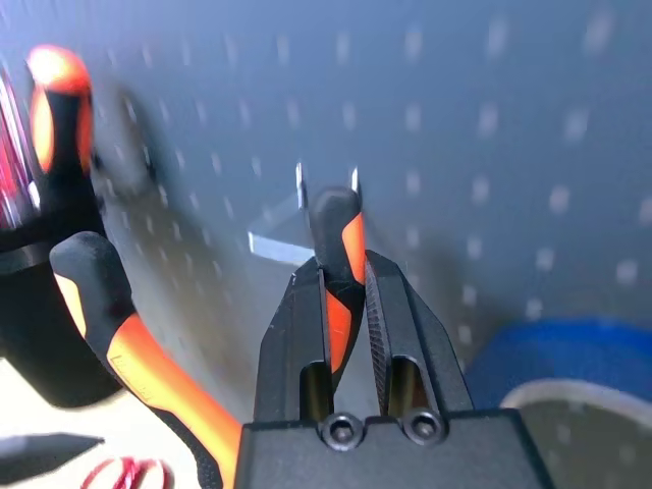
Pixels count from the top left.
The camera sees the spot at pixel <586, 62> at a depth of seventy-five millimetres.
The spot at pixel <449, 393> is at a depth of seventy-four millimetres.
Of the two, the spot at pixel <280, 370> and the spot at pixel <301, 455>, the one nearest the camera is the spot at pixel <301, 455>.
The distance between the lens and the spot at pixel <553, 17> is seventy-six millimetres.
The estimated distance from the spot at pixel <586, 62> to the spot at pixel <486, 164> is twenty-six millimetres.
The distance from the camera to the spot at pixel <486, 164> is ninety-three millimetres.
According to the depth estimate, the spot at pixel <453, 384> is seventy-five millimetres from the camera.
